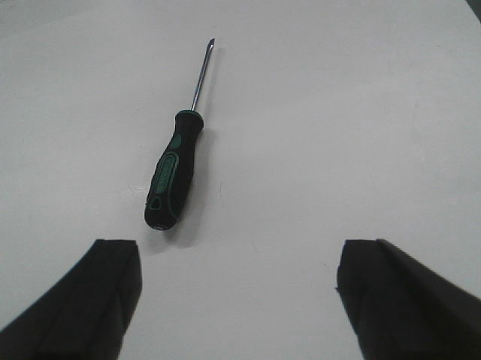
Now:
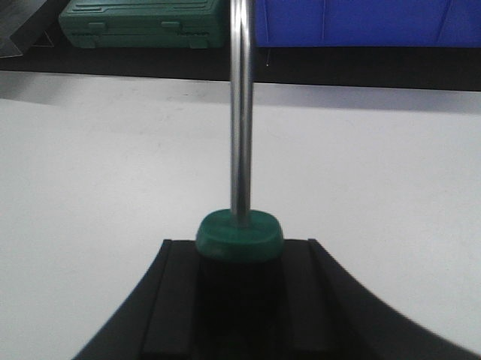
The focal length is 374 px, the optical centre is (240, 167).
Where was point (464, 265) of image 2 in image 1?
[409, 19]
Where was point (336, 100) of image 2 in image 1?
out of view
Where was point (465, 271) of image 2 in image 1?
[413, 25]
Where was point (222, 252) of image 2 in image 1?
moved
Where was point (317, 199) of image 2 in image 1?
[214, 18]
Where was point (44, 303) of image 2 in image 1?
out of view
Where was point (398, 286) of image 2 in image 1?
[333, 71]
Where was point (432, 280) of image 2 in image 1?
[374, 49]
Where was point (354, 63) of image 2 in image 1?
out of view
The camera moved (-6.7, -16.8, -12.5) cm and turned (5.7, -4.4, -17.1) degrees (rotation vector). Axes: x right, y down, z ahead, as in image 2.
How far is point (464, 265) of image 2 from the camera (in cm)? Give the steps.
Match in image 1: (409, 19)
Lens distortion: small
Without the rotation = (409, 19) rotated by (-5.7, 4.4, 17.1) degrees = (471, 115)
Parallax in y = 115 - 265 = -150 px
Pixels from centre = 115 - 167 = -52 px
Depth = (focal length * move down - pixels from centre * move ahead) / parallax = (374 * (-16.8) - (-52) * (-12.5)) / (-150) = (-6283.2 - 650) / (-150) = -6933.2 / (-150) = 46.2 cm
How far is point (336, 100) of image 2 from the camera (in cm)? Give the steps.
Match in image 1: out of view, so can't triangulate
Depth by eye: about 68.1 cm
